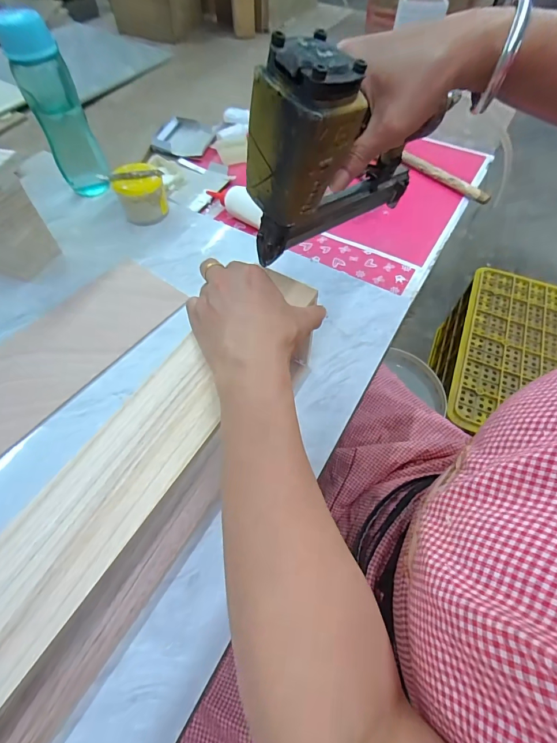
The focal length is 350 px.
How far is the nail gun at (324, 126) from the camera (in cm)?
29.9
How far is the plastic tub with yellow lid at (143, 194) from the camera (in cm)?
59.7
